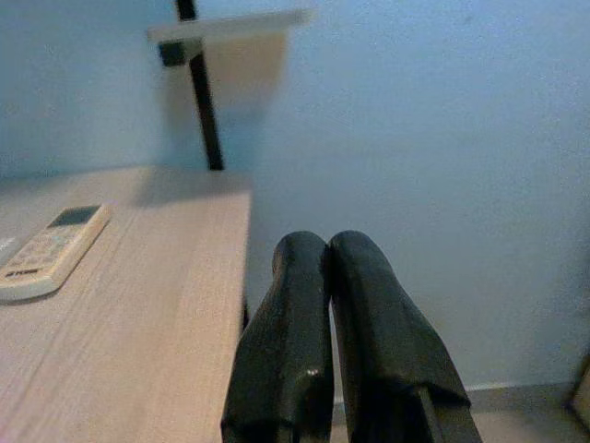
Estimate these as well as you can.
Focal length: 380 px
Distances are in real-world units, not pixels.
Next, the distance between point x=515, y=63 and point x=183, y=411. 22.6 in
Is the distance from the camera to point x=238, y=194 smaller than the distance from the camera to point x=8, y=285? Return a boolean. false
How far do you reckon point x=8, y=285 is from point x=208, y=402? 7.9 in
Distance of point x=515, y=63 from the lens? 20.2 in
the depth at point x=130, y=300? 11.3 in
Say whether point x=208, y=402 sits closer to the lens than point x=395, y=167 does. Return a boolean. true
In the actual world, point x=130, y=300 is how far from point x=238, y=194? 7.7 in
